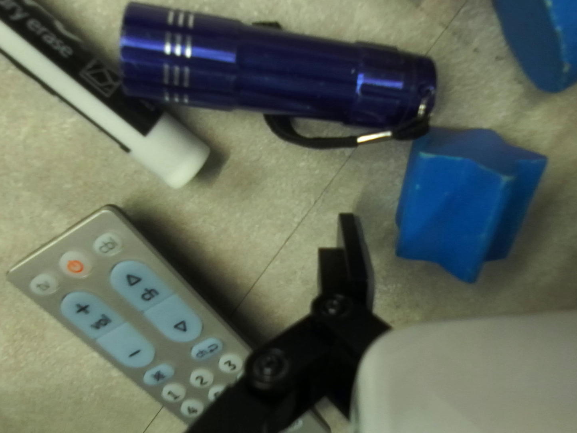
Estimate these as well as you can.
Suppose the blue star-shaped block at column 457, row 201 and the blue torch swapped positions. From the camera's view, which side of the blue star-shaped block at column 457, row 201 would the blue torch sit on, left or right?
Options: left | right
right
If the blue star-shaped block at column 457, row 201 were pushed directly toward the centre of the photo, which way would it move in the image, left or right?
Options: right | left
left
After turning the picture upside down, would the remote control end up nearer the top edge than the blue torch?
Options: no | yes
yes
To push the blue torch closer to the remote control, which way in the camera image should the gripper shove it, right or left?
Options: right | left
left
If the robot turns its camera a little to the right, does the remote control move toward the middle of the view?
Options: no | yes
no
